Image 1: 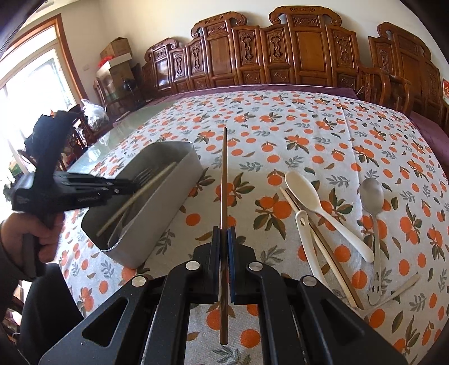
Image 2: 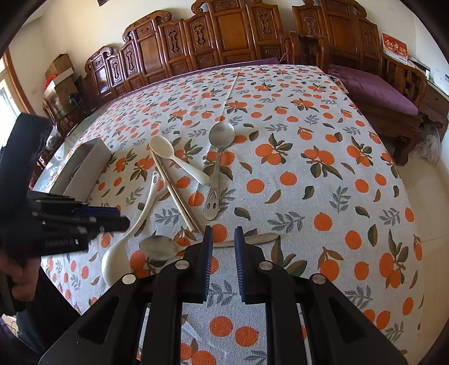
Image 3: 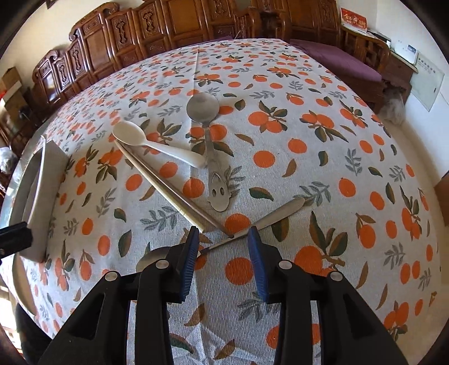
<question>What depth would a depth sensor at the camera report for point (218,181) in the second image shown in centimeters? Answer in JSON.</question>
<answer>{"value_cm": 21.6}</answer>
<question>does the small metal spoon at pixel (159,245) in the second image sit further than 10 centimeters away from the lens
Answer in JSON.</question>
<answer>{"value": true}</answer>
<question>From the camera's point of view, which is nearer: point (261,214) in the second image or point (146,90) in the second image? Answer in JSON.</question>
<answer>{"value": "point (261,214) in the second image"}</answer>
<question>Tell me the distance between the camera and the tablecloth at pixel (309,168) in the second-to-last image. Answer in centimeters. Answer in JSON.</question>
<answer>{"value_cm": 19.9}</answer>
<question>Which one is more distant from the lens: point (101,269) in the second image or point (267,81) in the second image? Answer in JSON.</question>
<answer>{"value": "point (267,81) in the second image"}</answer>
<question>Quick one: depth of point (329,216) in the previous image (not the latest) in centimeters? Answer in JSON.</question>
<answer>{"value_cm": 15.7}</answer>
